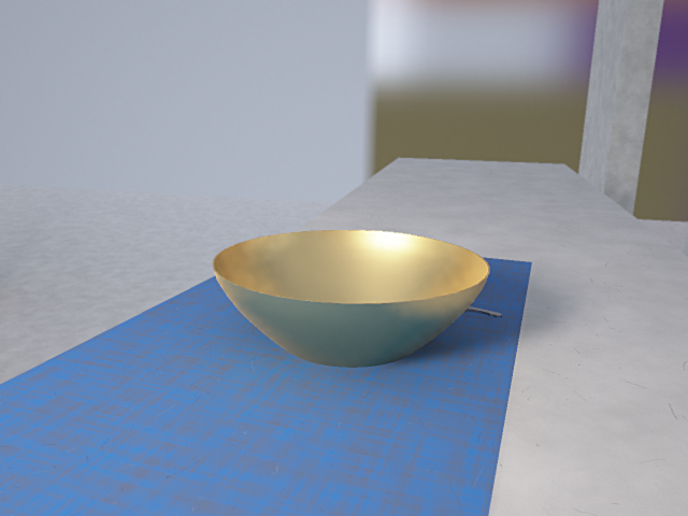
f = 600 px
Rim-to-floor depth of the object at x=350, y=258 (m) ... 0.060
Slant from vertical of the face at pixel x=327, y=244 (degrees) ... 26
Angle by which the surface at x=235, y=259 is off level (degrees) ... 65
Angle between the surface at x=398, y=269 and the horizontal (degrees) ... 52
